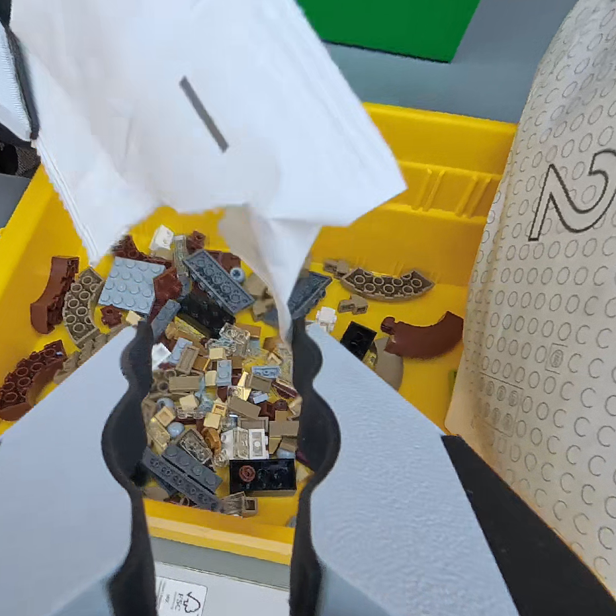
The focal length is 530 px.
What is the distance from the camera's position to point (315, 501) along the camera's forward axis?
7.9 cm

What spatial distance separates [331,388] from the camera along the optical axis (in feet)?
0.349

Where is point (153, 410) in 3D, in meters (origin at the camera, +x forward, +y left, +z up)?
(0.261, 0.082, -0.055)

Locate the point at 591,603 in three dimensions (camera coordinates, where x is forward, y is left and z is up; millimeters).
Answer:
(69, -35, -38)

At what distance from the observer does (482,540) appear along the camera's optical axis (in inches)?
2.99

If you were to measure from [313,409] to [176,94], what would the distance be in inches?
2.82

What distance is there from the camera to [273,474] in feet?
0.820

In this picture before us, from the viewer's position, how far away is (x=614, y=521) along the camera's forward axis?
0.154 meters

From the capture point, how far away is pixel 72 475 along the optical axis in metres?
0.078

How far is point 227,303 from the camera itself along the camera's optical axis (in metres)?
0.306

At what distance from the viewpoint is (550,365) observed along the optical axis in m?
0.190

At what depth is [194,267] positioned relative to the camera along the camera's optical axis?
0.318 metres

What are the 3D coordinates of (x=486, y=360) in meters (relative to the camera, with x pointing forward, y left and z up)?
(0.232, -0.070, -0.024)
